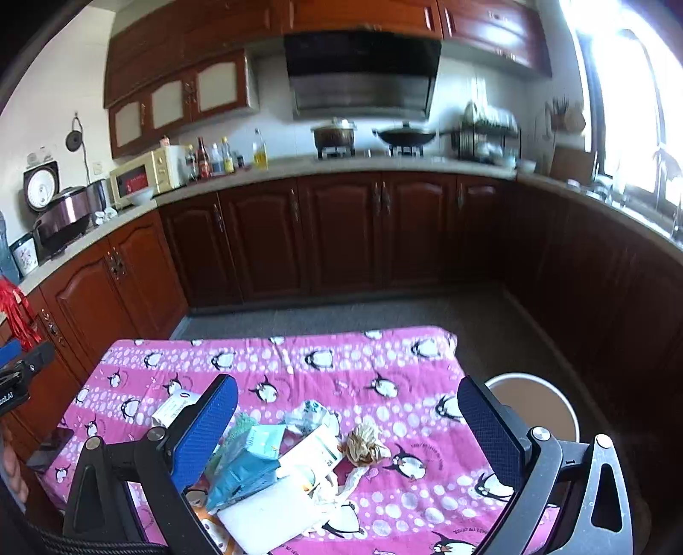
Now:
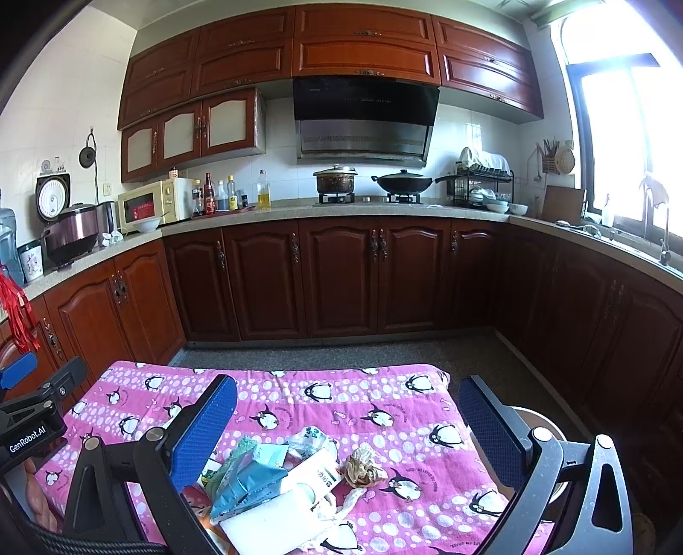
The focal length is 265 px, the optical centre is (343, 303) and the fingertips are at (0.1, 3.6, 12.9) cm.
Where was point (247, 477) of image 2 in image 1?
[239, 467]
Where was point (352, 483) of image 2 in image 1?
[354, 462]
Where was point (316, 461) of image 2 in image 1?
[315, 439]
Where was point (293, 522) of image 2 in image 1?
[290, 511]
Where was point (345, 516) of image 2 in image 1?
[347, 497]
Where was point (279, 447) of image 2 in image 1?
[275, 427]
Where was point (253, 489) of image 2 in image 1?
[246, 480]
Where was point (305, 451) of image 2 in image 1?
[305, 427]
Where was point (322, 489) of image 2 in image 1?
[322, 469]
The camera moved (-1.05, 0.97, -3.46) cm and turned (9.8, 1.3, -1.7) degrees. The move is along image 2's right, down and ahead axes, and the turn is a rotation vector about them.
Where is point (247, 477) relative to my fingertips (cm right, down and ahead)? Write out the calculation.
In image 1: (239, 467)
Lens distortion: large, but it has little effect on this depth
Corrected for the turn = (239, 467) rotated by (-9.8, -1.3, 1.7) degrees = (211, 536)
Disparity in y = 536 − 477 = 59 px
Pixels from centre = 536 − 303 = 233 px
Depth = (focal length × move down − pixels from centre × move ahead) ÷ disparity = (265 × 0.97 − 233 × (-3.46)) ÷ 59 = (257.05 − (-806.18)) ÷ 59 = 1063.23 ÷ 59 = 18.0 cm
Right of the camera ≈ -8.3 cm
Down from the camera ≈ 14.9 cm
Offset = (right, down, depth) − fingertips = (-8.3, 14.9, 18.0) − (0.1, 3.6, 12.9) = (-8.4, 11.3, 5.1) cm
Between the fingers? no
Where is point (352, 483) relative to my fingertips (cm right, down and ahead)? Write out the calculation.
In image 1: (354, 462)
Lens distortion: too large to triangulate
Estimated depth ≈ 27.6 cm
Right of the camera ≈ 1.1 cm
Down from the camera ≈ 22.6 cm
Offset = (right, down, depth) − fingertips = (1.1, 22.6, 27.6) − (0.1, 3.6, 12.9) = (1.0, 19.0, 14.7) cm
Between the fingers? no
